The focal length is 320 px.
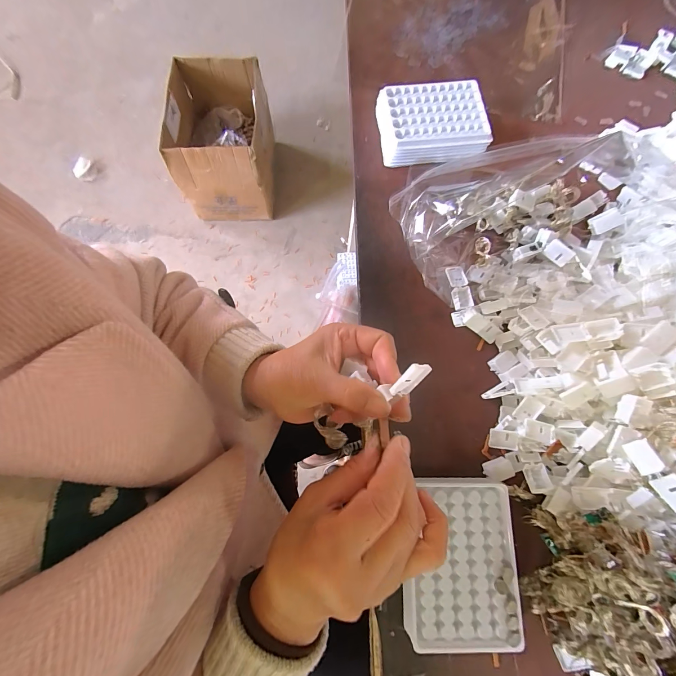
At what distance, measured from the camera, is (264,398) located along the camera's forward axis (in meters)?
0.251

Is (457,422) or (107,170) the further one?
(107,170)

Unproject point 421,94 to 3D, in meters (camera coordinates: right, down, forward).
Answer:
(0.106, -0.309, 0.402)

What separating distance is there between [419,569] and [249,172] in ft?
3.497

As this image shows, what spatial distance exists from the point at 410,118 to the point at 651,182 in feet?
1.023

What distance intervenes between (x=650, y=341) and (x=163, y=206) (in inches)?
59.59

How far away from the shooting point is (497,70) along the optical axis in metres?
0.480

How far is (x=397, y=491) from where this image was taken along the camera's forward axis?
0.563 feet

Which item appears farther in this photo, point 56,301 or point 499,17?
point 499,17

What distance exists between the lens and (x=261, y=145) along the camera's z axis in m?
1.078

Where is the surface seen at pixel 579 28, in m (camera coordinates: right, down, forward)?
(0.370, -0.474, 0.485)

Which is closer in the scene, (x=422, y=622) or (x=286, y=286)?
(x=422, y=622)

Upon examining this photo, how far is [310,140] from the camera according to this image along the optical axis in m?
1.310

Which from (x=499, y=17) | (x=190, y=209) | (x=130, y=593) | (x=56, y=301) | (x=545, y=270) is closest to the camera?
(x=130, y=593)

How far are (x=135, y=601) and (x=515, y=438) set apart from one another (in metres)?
0.327

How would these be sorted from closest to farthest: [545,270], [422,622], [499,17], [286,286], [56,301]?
[56,301] < [422,622] < [545,270] < [499,17] < [286,286]

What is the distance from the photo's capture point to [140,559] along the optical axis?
16.4 cm

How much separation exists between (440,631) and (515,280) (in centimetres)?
34.7

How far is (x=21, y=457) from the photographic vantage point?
5.76 inches

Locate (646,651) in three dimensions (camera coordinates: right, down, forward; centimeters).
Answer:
(23.0, 23.4, 23.6)

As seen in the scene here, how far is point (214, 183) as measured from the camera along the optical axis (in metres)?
1.010

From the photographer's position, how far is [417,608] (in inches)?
10.78

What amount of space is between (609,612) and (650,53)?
0.724 m
